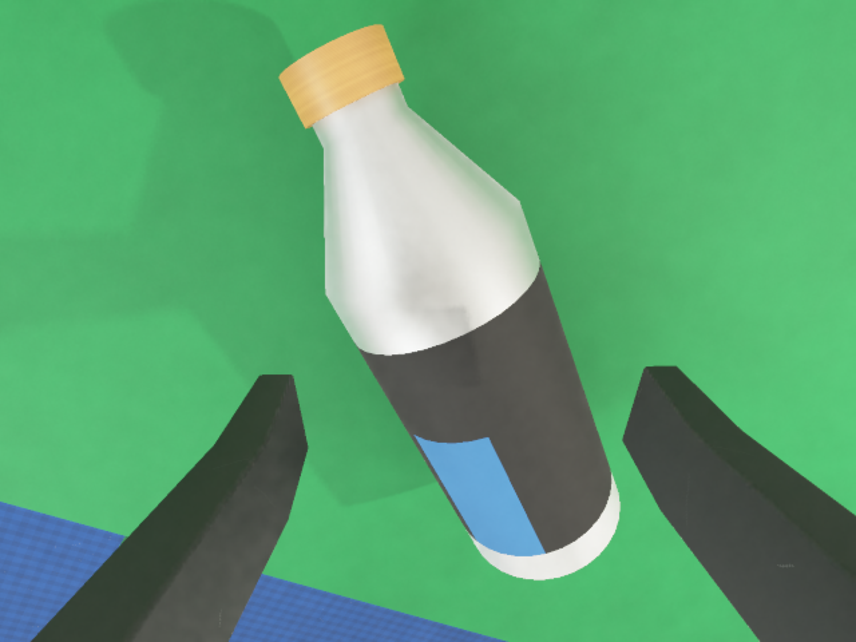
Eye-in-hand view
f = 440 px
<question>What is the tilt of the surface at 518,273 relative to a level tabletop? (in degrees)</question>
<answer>40</answer>
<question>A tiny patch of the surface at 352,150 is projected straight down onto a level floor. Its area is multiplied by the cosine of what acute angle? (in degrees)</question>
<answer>35</answer>
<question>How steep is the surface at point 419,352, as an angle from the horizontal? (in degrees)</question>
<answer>23</answer>
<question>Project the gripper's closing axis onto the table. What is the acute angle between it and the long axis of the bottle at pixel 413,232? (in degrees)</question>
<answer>67</answer>
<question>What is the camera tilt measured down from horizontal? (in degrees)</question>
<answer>65</answer>
